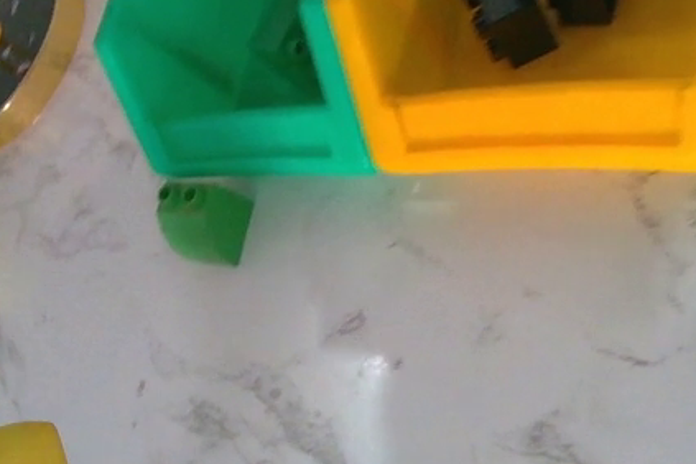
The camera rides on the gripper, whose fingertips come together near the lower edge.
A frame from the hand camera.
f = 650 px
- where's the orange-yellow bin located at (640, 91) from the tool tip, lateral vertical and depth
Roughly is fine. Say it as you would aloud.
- Seventy-two millimetres to the right; twenty-six millimetres up; one hundred eleven millimetres forward.
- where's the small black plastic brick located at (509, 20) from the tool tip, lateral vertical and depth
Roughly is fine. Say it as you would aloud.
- Forty-four millimetres to the right; thirty-seven millimetres up; one hundred seventy millimetres forward.
